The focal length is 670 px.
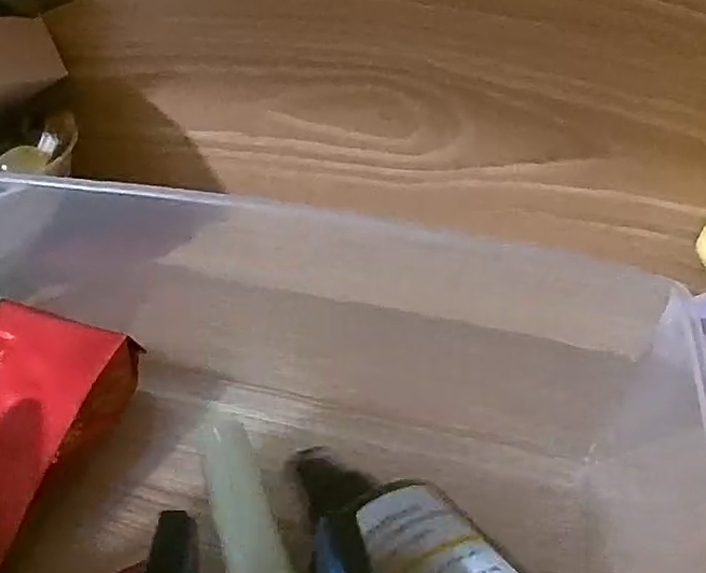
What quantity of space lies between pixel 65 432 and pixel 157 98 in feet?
0.576

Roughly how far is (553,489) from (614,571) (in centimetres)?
4.8

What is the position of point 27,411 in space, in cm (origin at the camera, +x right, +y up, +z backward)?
(-9.9, -3.7, -18.3)

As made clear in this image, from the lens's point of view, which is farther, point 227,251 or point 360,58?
point 360,58

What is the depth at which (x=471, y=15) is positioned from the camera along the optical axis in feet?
0.822

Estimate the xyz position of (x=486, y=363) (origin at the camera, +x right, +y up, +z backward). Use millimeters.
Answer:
(42, -23, -202)

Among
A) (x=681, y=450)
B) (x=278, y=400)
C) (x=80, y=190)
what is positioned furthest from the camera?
(x=278, y=400)

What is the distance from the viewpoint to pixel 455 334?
19.8 centimetres

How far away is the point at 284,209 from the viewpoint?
186 mm

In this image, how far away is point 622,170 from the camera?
274 millimetres

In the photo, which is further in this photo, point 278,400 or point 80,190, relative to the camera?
point 278,400

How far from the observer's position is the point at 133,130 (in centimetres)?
30.6

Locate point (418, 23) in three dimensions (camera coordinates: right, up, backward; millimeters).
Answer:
(29, 107, -257)

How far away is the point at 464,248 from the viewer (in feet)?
0.591

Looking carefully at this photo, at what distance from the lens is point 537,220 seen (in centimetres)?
29.5

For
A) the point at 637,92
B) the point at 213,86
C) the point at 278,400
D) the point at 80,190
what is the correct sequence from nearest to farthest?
1. the point at 80,190
2. the point at 278,400
3. the point at 637,92
4. the point at 213,86

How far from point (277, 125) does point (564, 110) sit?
126 millimetres

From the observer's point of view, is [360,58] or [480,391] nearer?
[480,391]

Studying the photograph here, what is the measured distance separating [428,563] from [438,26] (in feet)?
0.679

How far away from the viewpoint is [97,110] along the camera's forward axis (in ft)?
0.990

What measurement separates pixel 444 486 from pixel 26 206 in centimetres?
16.5

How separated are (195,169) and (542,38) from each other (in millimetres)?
171

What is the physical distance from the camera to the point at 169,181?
1.042ft
